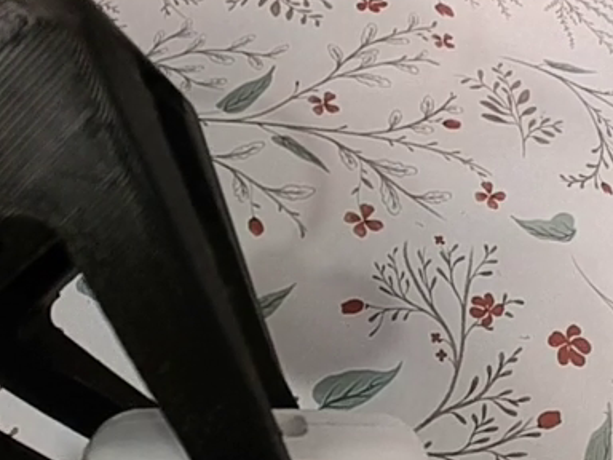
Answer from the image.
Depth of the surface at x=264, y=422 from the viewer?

6.0cm

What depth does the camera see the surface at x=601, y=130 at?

23.3cm

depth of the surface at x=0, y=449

5.8cm

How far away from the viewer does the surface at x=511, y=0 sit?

27.9cm

